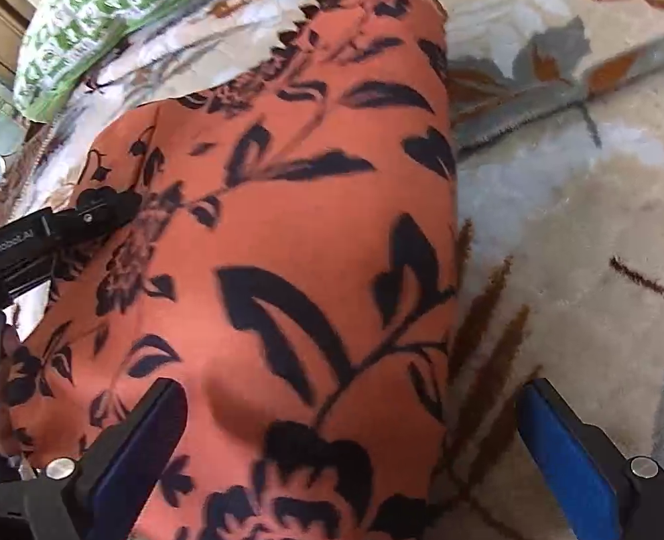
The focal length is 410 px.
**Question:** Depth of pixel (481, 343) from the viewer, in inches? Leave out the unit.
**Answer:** 5.7

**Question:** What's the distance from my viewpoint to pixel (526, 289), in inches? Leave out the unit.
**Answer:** 5.7

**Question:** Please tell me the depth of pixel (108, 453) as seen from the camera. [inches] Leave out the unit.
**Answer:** 2.9

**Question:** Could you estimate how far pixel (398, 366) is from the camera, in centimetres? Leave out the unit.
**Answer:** 10.8

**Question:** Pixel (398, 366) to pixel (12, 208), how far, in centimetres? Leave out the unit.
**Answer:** 66.7

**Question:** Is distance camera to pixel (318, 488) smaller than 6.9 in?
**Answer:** yes

